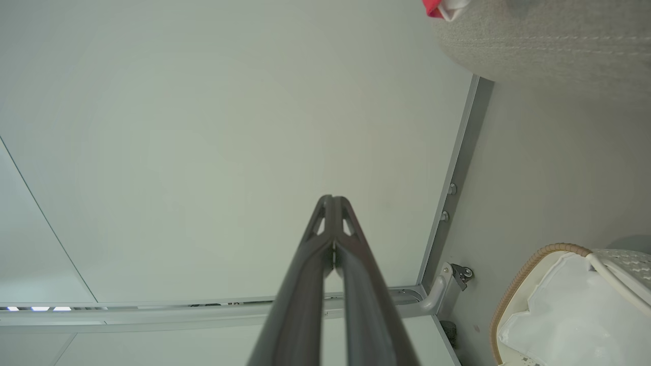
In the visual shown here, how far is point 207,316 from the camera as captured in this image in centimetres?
77.1

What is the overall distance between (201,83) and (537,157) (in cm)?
74.9

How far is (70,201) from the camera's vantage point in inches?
25.28

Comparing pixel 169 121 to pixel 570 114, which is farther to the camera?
pixel 169 121

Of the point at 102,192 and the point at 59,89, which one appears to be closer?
the point at 59,89

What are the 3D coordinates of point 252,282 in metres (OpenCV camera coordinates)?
(-0.248, 0.347, 0.851)

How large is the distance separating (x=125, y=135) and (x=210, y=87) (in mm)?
243

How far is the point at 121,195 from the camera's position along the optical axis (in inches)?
25.81

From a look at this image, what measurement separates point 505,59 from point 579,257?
28.5 cm

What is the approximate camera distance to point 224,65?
54.8cm

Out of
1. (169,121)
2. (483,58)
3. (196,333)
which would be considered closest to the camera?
(483,58)

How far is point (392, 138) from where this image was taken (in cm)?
65.7

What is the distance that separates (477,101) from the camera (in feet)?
2.154

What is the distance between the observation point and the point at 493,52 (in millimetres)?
224

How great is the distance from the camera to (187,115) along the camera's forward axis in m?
0.583

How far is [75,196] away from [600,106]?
3.817 ft

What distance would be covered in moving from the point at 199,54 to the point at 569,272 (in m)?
0.782

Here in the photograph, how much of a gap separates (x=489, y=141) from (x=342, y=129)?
0.392 metres

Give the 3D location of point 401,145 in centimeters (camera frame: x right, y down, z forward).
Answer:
(20.4, -9.7, 66.8)

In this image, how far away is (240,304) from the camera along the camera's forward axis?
2.813 ft

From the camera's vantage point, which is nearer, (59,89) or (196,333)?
(59,89)

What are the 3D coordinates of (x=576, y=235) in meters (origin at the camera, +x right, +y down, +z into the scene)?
(0.458, 0.097, 0.435)

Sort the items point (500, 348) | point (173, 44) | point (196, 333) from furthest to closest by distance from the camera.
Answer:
point (196, 333), point (173, 44), point (500, 348)
